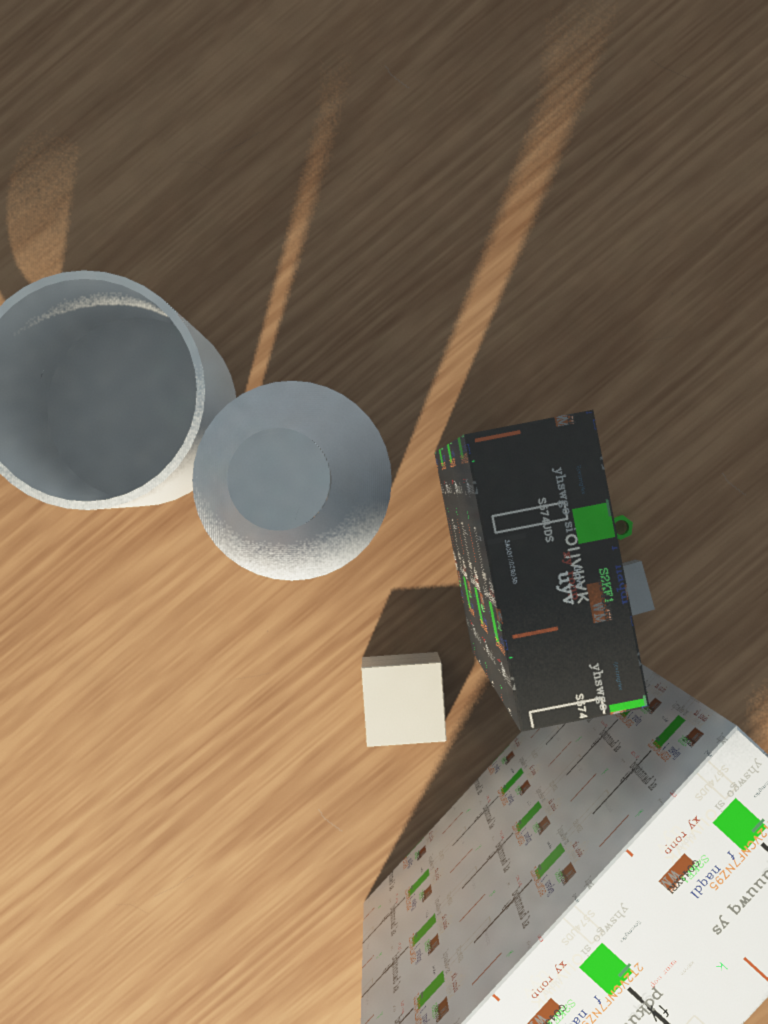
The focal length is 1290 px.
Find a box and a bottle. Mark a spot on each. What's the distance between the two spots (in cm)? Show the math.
Box: pixel (542, 570), depth ≈ 38.5 cm
Bottle: pixel (291, 480), depth ≈ 37.5 cm
Offset across the image ≈ 7.9 cm
Depth offset = 38.5 - 37.5 = 1.0 cm
Distance = √(offset across the image² + depth offset²) = √(7.9² + 1.0²) = 8.0 cm
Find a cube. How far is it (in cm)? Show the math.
Pixel: (403, 699)
Opposite edges: (400, 655), (406, 743)
Apparent size = √((406 - 400)² + (743 - 655)²) = 88 px
Physical size ≈ 3.8 cm
Distance = focal length · physical size / apparent size = 1290 · 3.8 / 88 = 55.7 cm
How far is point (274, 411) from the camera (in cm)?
41.4
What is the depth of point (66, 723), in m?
0.577
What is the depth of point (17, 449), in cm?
50.3
